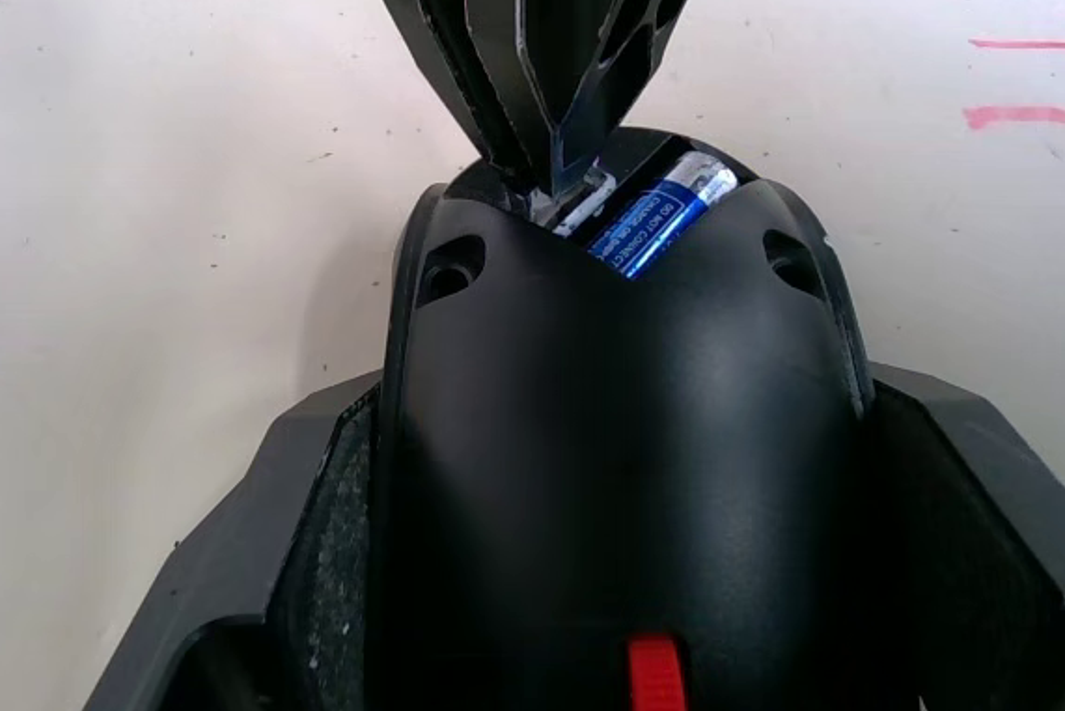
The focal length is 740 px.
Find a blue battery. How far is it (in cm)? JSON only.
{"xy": [650, 219], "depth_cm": 9.9}
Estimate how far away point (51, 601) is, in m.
0.089
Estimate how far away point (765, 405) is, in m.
0.082
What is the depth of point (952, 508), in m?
0.067
